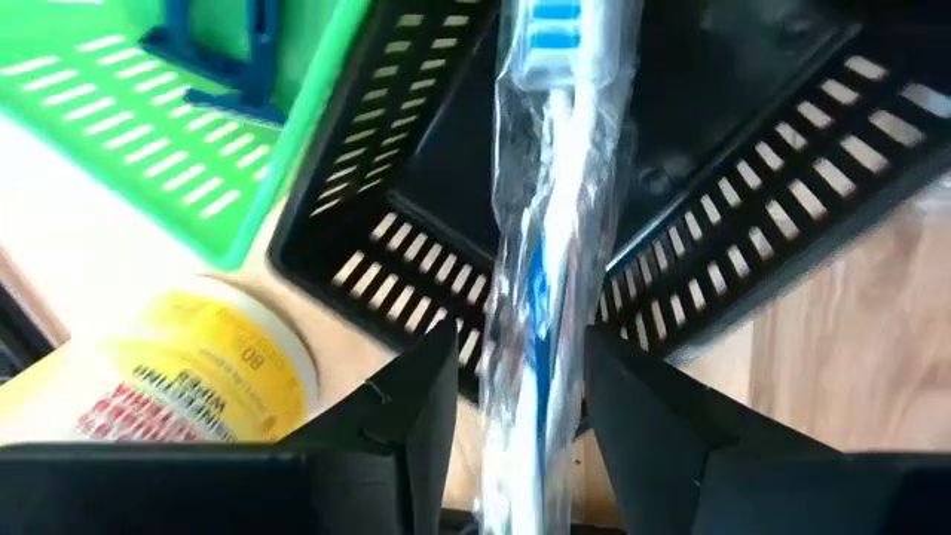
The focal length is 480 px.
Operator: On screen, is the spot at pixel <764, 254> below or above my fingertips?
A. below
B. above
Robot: B.
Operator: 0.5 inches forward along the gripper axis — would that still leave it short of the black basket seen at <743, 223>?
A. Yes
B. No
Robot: A.
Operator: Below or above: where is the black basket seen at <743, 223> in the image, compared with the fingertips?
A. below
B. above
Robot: B.
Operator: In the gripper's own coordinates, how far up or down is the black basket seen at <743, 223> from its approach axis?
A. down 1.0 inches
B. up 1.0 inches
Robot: B.
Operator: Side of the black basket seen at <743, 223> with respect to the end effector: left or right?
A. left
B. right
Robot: B.
